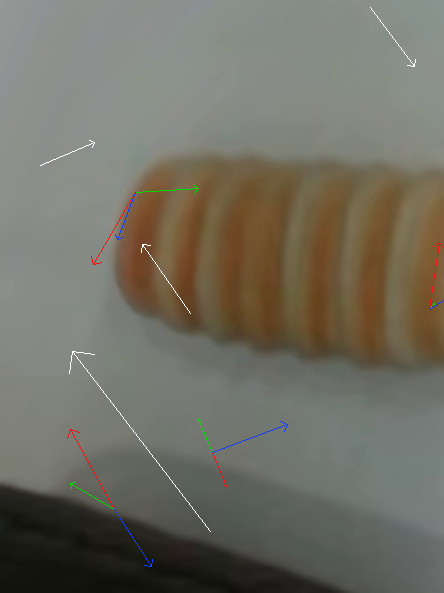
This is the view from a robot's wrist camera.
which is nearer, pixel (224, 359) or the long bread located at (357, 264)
the long bread located at (357, 264)
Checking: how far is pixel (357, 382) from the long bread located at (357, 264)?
5.5 cm
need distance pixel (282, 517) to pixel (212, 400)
4.8 cm
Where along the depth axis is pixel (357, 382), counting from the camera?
45.3 cm
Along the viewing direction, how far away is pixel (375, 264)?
41.1 cm
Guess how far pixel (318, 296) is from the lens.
42.1 cm
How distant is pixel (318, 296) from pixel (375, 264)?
2.1 cm
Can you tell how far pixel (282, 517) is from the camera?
46.2 cm
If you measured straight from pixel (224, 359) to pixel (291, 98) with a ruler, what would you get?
9.3 cm
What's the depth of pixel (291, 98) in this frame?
47.1 cm
